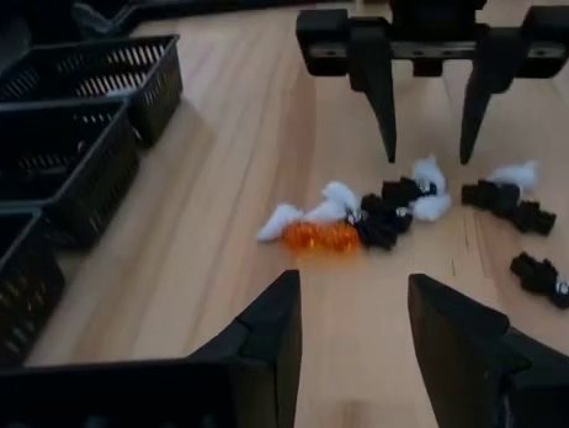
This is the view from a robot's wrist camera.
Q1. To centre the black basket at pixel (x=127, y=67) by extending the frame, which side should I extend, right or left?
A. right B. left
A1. B

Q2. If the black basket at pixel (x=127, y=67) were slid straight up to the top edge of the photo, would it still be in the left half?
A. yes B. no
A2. A

